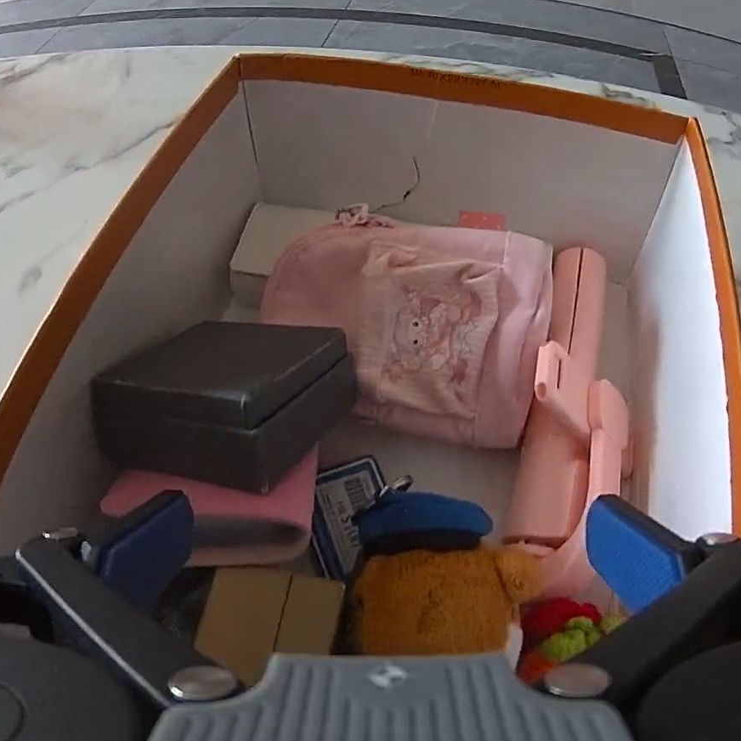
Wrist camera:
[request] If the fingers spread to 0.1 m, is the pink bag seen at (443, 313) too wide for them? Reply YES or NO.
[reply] NO
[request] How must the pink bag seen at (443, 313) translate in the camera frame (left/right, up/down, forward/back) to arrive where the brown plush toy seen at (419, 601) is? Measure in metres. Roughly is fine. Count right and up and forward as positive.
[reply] -0.01, -0.09, -0.07
